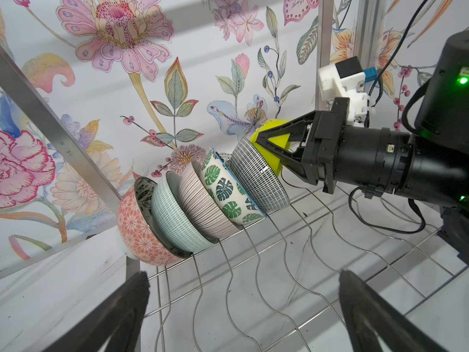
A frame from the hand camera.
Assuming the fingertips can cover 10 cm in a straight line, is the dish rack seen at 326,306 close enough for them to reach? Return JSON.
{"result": false}

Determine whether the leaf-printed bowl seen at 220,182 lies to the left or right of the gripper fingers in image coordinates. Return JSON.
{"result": "left"}

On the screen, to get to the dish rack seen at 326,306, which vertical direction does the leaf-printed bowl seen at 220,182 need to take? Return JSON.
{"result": "down"}

